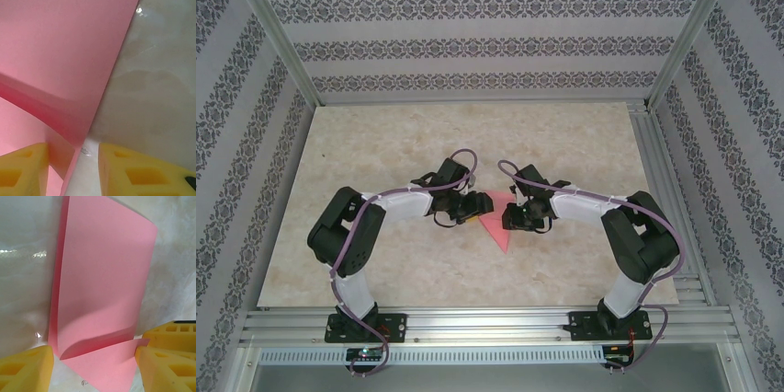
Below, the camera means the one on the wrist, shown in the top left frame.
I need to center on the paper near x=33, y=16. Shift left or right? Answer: Left.
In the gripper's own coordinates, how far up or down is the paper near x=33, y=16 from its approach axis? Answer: Up: 5.1 cm.
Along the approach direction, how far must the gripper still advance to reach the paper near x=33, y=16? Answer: 2.8 cm.
